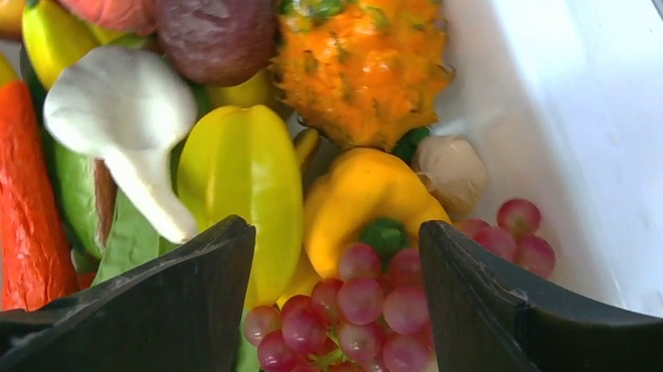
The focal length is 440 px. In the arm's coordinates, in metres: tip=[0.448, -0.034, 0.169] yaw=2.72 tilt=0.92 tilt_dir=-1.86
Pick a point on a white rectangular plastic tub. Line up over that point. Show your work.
White rectangular plastic tub: pixel (574, 101)
Going straight down, the gripper lands at: (353, 219)
Error right in the picture: about 0.081 m
Error up in the picture: about 0.043 m
Picture right, in the arm's axes = (cos(yaw), sin(yaw)) = (cos(2.72), sin(2.72)) = (-0.912, 0.409)
Picture up, in the arm's axes = (-sin(yaw), cos(yaw)) = (-0.409, -0.912)
Move = error right * picture right + error up * picture up = 0.081 * (-0.912, 0.409) + 0.043 * (-0.409, -0.912) = (-0.091, -0.006) m
New position = tip + move = (0.448, -0.034) + (-0.091, -0.006) = (0.357, -0.040) m
Distance to move = sqrt((-0.091)^2 + (-0.006)^2) = 0.091 m
Lined up already (within 0.02 m)? 0.091 >= 0.02, so no
